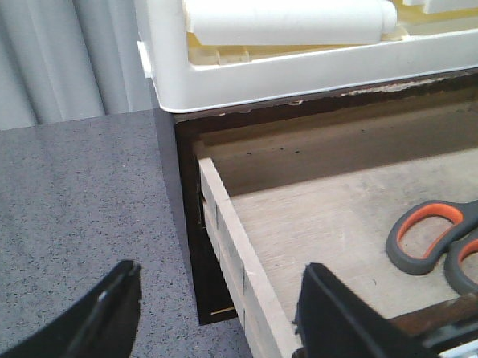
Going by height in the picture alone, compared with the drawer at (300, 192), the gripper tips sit lower.
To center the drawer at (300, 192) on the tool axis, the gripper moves 6.7 cm right and 5.3 cm down.
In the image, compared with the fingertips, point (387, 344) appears lower.
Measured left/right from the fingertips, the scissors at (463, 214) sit 17.7 cm right.
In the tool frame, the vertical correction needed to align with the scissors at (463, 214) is 5.5 cm down.
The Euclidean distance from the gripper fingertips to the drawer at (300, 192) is 21.6 cm.
